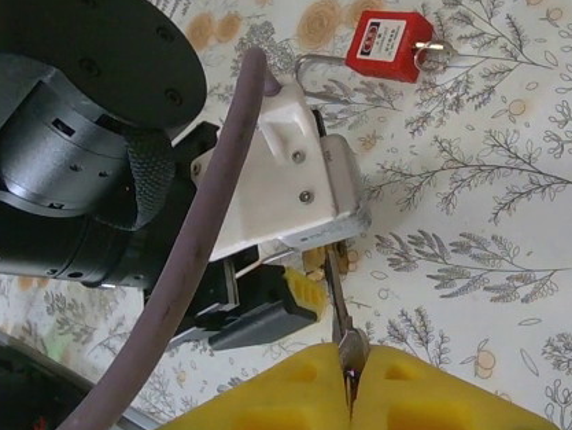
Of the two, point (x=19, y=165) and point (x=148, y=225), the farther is point (x=148, y=225).
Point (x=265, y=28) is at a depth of 43 centimetres.
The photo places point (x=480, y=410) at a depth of 7 centimetres.
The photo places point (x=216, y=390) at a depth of 39 centimetres.
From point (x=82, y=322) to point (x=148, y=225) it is 33 centimetres.
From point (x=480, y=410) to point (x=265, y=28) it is 40 centimetres.
